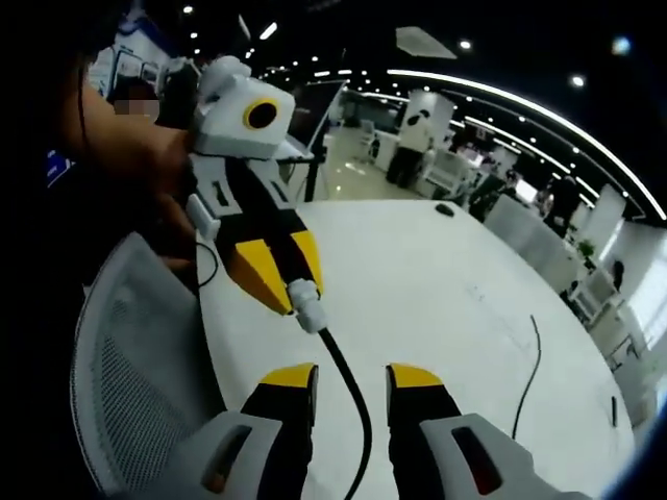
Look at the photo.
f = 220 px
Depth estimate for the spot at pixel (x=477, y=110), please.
about 408.9 cm
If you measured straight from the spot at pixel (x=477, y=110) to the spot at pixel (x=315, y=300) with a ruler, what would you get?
about 668.5 cm
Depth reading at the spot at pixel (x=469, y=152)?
about 268.8 cm
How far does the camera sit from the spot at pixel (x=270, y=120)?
about 14.4 cm
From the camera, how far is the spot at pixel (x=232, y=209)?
about 13.0 cm
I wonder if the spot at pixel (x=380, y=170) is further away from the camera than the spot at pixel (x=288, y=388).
yes
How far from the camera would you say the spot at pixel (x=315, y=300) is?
about 12.7 cm
